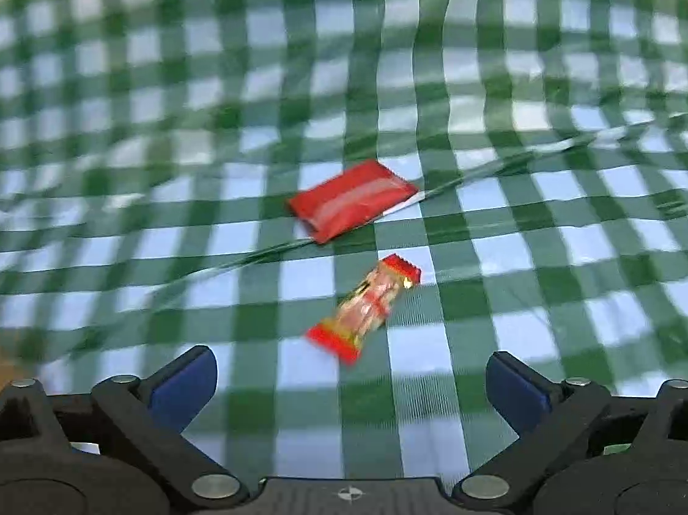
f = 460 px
<question>Give the true size of the flat red packet along its longest axis. A rough figure will do. Tell me briefly.</question>
<answer>close to 79 millimeters</answer>
<question>Who's closer to the camera, the flat red packet or the green checked cloth? Tell me briefly.</question>
<answer>The flat red packet, by the look of it.</answer>
<question>Depth estimate for the small red-and-gold candy, please. A rough figure will do. Answer in a sentence.</question>
<answer>That's 251 millimeters.</answer>
